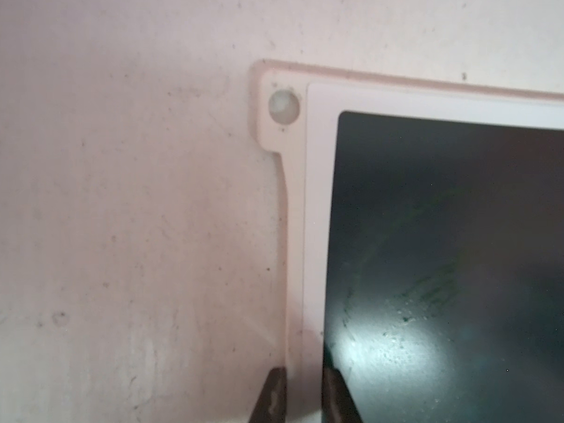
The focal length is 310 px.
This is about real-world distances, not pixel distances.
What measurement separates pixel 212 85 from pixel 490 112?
0.079m

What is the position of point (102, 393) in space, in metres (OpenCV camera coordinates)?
(-0.051, 0.049, 0.093)

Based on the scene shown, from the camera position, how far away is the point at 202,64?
0.265 ft

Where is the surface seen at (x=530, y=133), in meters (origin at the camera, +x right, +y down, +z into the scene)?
(0.074, -0.022, 0.089)

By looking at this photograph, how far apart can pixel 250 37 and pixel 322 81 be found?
21 mm

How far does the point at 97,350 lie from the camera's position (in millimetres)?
91

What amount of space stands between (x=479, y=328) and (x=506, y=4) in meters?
0.091

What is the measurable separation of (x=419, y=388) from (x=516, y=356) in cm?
3.5

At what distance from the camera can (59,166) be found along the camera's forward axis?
0.082 m

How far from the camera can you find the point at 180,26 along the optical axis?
0.260 feet

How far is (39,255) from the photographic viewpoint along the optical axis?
8.5 cm

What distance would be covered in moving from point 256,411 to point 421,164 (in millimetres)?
75

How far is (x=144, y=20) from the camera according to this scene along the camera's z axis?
0.257 ft

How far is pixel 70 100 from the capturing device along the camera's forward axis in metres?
0.080

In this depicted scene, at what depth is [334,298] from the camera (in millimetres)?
92

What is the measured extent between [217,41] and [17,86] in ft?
0.159

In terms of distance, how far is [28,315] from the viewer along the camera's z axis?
8.8 centimetres

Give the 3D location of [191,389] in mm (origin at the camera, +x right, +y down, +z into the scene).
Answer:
(-27, 50, 95)
